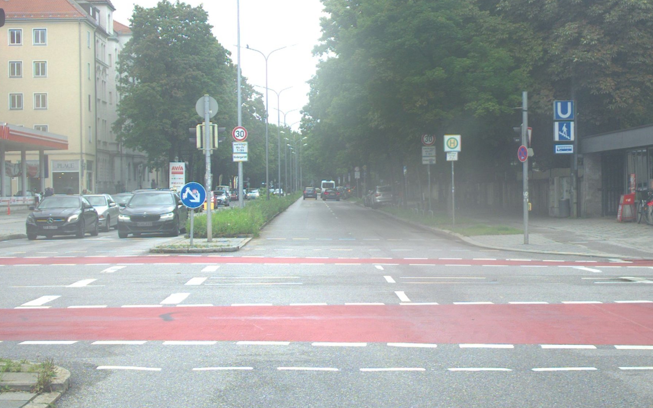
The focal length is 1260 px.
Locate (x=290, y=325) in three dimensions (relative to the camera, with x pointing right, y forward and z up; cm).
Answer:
(-39, 1367, -131)

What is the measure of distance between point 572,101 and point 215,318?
34.5 meters

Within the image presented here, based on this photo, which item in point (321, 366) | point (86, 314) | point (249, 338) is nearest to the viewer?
point (321, 366)

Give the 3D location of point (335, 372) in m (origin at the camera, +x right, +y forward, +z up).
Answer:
(0.07, 10.26, -1.37)

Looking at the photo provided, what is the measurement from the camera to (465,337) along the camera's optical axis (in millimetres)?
12639

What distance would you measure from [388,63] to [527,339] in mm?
34614

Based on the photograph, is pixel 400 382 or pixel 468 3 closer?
pixel 400 382

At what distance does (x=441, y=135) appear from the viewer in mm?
54350

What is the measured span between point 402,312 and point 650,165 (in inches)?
1133

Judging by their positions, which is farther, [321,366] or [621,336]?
[621,336]

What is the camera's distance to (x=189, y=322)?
14057 mm

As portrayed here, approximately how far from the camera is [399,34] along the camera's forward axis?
46.7 m

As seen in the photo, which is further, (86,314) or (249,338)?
(86,314)

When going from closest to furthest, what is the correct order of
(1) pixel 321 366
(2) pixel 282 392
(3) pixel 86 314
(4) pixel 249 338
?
1. (2) pixel 282 392
2. (1) pixel 321 366
3. (4) pixel 249 338
4. (3) pixel 86 314

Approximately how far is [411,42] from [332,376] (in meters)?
36.9

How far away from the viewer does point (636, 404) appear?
897 centimetres

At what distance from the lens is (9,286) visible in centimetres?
1944

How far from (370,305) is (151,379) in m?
6.41

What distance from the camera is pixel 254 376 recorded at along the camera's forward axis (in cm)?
1012

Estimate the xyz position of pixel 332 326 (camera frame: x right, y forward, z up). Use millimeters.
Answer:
(64, 13696, -1328)

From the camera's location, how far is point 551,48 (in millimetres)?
47732

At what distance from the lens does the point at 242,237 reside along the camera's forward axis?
35346 mm

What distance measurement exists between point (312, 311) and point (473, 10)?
36.7m
